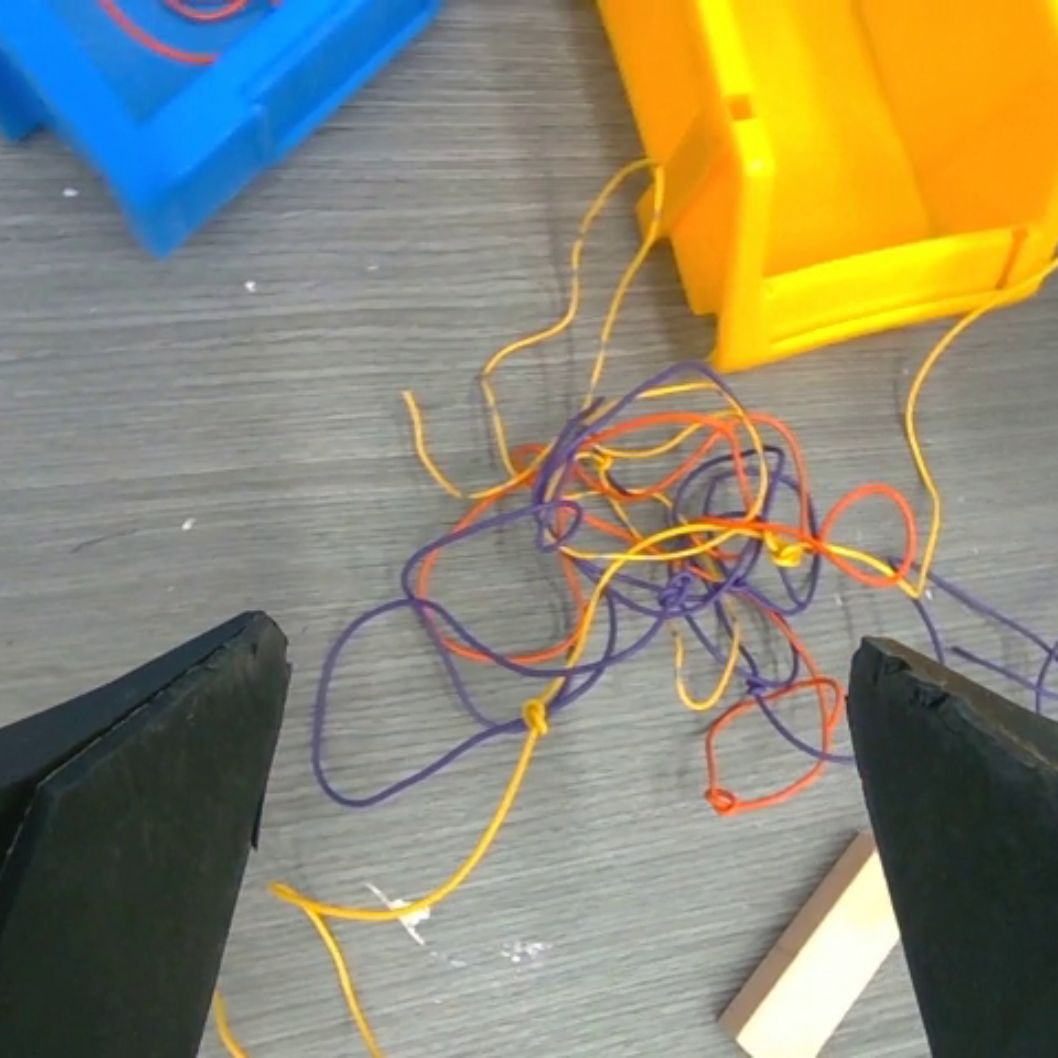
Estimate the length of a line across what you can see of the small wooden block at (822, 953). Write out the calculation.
Actual size ≈ 2.8 cm
Edges: (787, 927), (865, 985)
Apparent size = √((865 − 787)² + (985 − 927)²) = 97 px
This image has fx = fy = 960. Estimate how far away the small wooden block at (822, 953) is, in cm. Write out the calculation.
Depth = focal length × actual size ÷ apparent size = 960 × 2.8 ÷ 97 = 27.7 cm
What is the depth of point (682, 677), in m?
0.302
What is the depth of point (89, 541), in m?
0.263
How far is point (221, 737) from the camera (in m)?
0.121
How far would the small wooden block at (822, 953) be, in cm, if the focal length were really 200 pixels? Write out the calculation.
Depth = focal length × actual size ÷ apparent size = 200 × 2.8 ÷ 97 = 5.8 cm
